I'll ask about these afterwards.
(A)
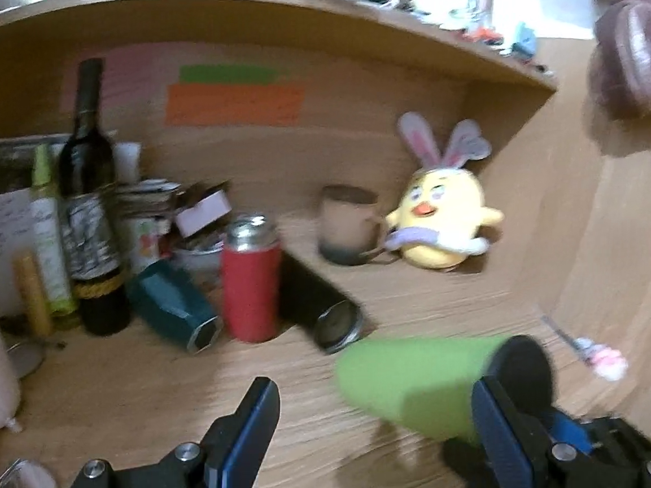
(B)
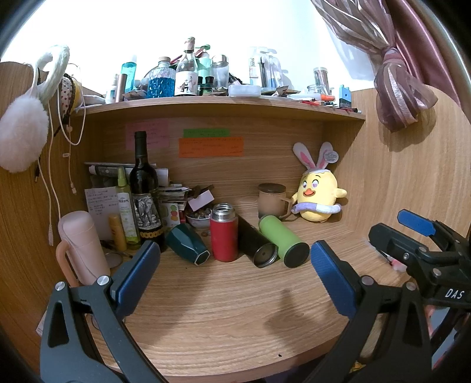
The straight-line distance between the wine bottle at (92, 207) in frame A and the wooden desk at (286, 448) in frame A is 28.7 cm.
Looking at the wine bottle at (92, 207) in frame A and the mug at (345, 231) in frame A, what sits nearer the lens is the wine bottle.
